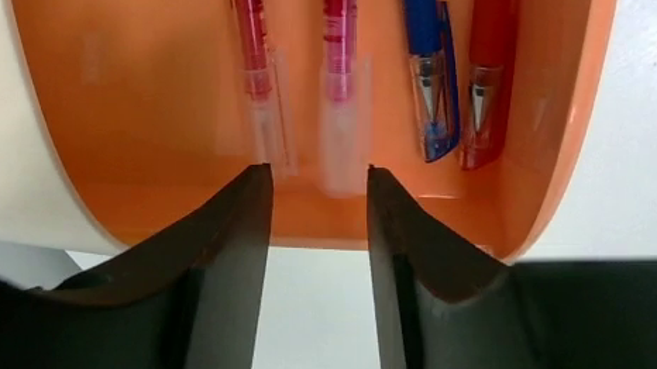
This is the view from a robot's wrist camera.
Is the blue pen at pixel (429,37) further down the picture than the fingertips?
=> No.
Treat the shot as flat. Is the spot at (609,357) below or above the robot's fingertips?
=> Below.
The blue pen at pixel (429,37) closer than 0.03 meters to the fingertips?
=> No.
